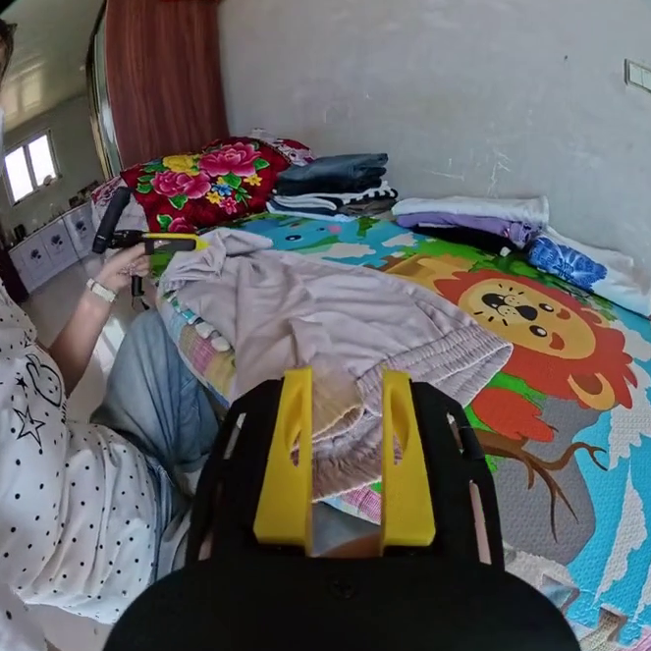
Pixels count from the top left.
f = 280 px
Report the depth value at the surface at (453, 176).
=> approximately 117.2 centimeters
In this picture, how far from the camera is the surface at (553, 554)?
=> approximately 16.9 centimeters
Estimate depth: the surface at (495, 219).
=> approximately 81.7 centimeters
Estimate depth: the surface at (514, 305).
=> approximately 57.0 centimeters
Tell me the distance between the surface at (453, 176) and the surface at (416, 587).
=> approximately 150.2 centimeters
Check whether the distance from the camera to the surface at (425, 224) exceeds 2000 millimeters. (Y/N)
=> N
